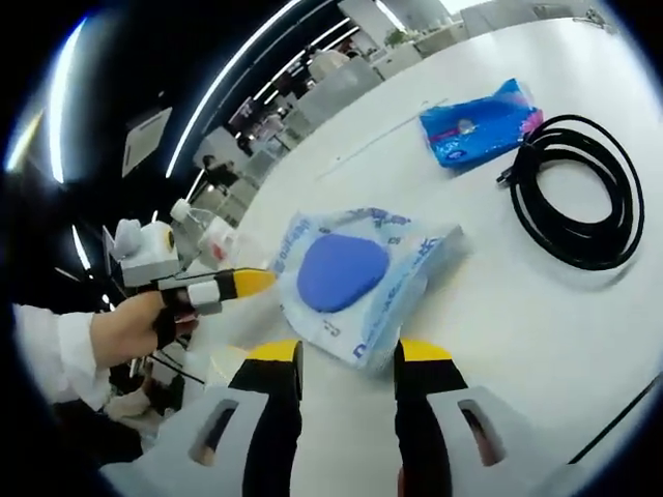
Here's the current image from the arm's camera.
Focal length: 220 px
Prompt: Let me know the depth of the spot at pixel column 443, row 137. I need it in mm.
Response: 183

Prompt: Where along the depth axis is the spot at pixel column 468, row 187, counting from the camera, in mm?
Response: 152

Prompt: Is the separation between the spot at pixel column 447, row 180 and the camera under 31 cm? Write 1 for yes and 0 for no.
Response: 1

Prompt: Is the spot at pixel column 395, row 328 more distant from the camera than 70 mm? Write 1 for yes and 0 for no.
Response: 1

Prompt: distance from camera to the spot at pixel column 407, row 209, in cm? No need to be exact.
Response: 19

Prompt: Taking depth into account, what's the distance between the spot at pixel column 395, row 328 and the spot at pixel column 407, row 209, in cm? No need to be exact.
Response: 12

